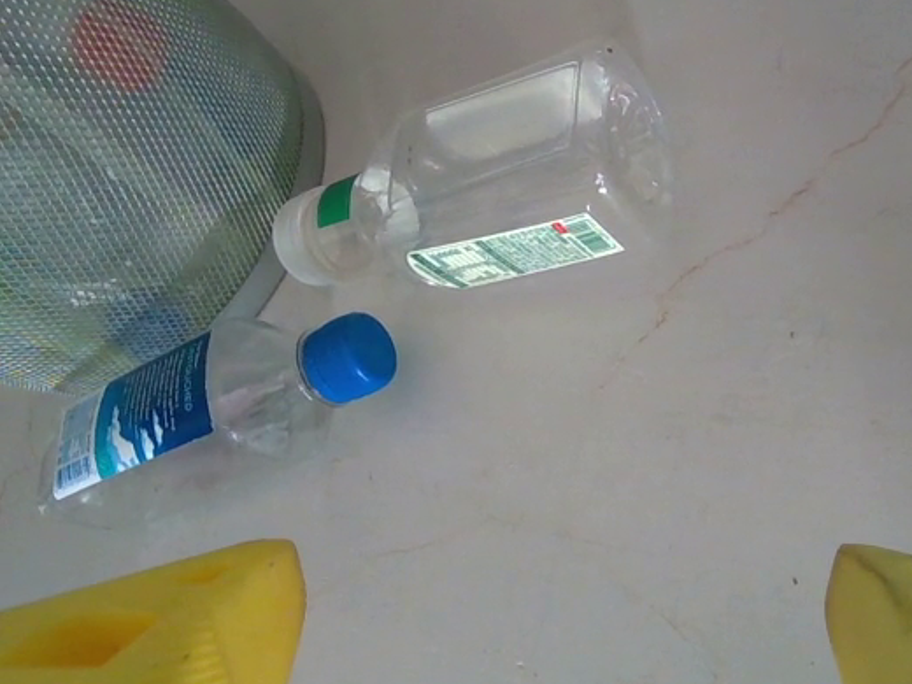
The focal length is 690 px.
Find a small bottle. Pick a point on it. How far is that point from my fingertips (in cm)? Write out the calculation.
Where the fingertips would meet: at (565, 577), depth ≈ 9.4 cm
Small bottle: at (534, 172), depth ≈ 20.6 cm
Ahead = object depth − fingertip depth = 20.6 − 9.4 = 11.2 cm
Right of the fingertips ≈ -0.8 cm
Down from the fingertips ≈ -8.1 cm
Distance = √(ahead² + right² + down²) = √(11.2² + (-0.8)² + (-8.1)²) = 13.8 cm
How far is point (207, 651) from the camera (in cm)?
7.1
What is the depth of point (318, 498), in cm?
27.7
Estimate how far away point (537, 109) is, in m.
0.211
